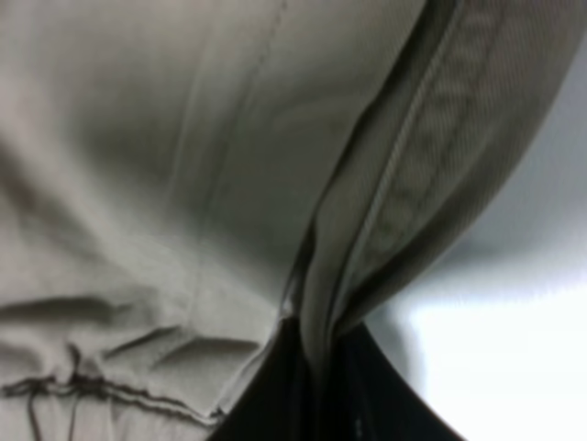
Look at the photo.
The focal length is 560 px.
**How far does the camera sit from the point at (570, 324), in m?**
roughly 0.129 m

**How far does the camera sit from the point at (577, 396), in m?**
roughly 0.136 m

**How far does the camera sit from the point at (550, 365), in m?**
roughly 0.134 m

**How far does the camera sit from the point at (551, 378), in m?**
roughly 0.136 m

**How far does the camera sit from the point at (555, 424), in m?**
roughly 0.141 m

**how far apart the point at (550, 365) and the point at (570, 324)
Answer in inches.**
roughly 0.5 in

